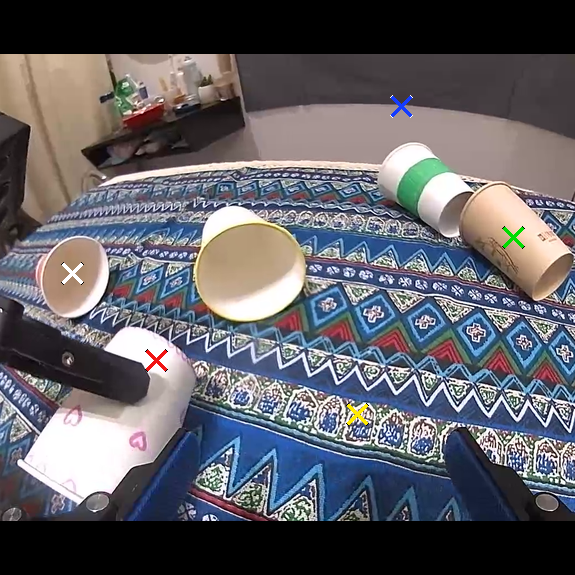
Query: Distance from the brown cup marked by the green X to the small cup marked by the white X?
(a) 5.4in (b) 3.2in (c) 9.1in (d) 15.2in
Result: d
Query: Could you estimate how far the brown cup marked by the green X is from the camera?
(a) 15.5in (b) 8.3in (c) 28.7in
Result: b
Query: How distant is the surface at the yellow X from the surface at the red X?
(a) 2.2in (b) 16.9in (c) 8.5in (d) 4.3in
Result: d
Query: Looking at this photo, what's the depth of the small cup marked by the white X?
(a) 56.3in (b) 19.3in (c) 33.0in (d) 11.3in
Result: d
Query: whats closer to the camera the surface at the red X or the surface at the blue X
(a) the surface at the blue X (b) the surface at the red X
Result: b
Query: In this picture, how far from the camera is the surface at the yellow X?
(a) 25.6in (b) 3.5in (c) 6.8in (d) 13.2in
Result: c
